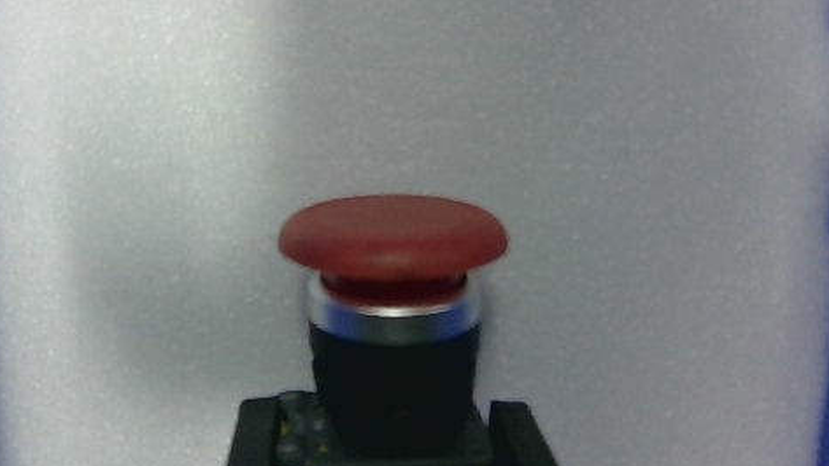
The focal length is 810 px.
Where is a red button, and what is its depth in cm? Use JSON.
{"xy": [356, 240], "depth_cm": 13.3}
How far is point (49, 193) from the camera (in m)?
0.162
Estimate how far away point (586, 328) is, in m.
0.167
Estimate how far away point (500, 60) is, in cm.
16.1
